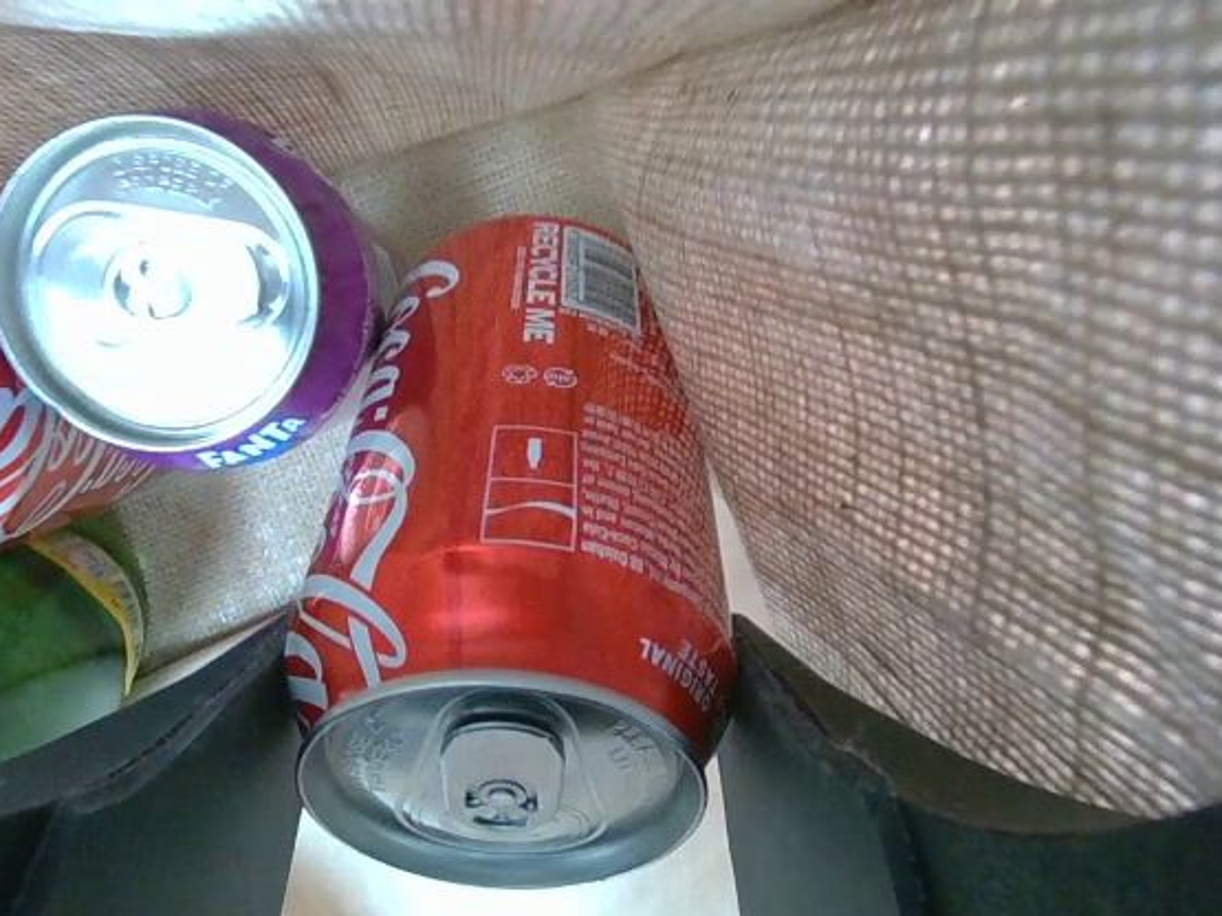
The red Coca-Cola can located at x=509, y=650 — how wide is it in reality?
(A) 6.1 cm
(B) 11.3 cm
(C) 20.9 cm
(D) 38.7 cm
(A) 6.1 cm
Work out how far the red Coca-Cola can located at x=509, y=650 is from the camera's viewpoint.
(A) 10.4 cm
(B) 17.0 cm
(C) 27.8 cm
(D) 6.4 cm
(A) 10.4 cm
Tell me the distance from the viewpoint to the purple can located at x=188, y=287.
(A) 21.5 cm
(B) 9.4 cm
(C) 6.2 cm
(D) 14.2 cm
(D) 14.2 cm
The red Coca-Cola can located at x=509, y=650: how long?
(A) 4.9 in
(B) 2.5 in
(A) 4.9 in
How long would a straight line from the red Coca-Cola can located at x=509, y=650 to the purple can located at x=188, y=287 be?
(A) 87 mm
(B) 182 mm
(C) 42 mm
(A) 87 mm
